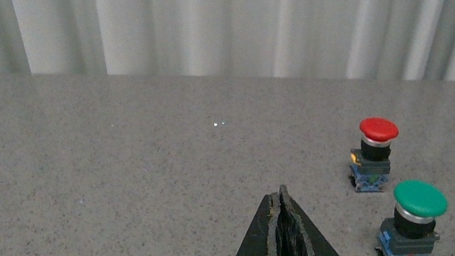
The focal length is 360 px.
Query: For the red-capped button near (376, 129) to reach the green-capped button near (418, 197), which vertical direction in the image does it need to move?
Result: down
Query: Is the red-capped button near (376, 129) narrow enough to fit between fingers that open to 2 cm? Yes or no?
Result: no
